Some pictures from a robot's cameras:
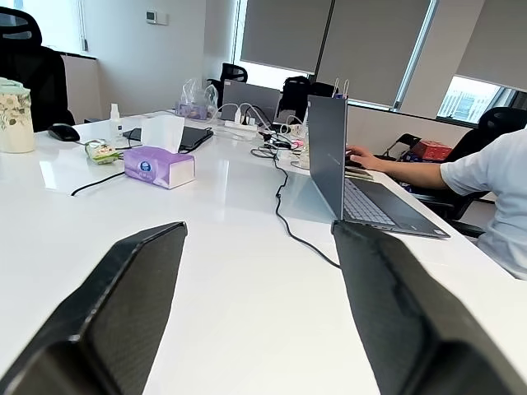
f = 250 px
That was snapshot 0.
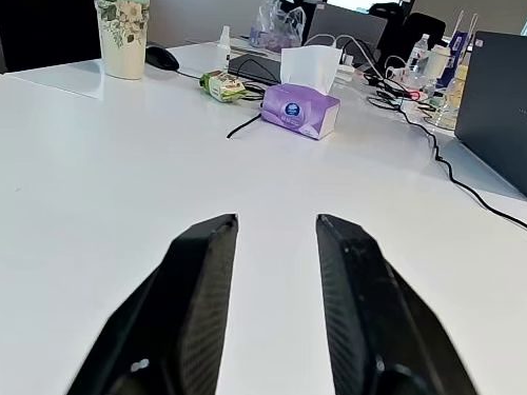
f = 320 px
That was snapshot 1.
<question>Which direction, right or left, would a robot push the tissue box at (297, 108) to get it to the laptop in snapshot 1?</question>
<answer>Right.</answer>
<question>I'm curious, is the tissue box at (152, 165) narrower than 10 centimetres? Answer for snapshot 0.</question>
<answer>Yes.</answer>
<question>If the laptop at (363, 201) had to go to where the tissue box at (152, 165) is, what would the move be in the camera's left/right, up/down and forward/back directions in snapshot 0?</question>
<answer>49.5 centimetres left, 7.3 centimetres up and 13.2 centimetres back.</answer>
